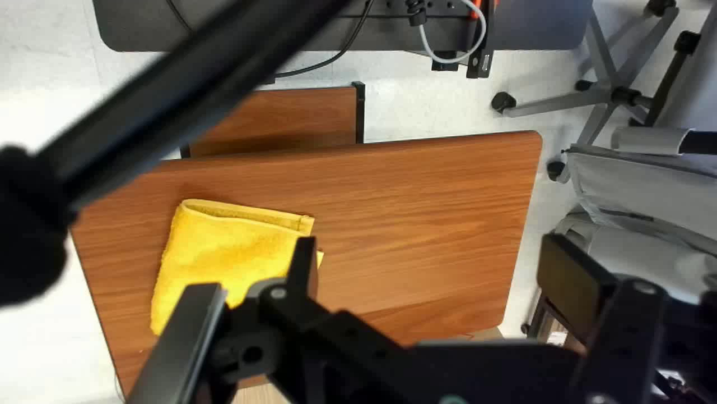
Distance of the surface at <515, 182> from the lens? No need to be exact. 57 cm
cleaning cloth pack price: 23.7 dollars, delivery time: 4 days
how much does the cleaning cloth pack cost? the cleaning cloth pack costs 23.7 dollars.
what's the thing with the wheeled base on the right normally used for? it's normally used for sitting on, like at a desk.
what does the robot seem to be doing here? probably handling or folding a cloth
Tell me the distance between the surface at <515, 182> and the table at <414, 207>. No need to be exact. 15 cm
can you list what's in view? there's a wooden tabletop, a folded yellow cloth, black gripper parts, some cables, a grey chair and a pale floor.
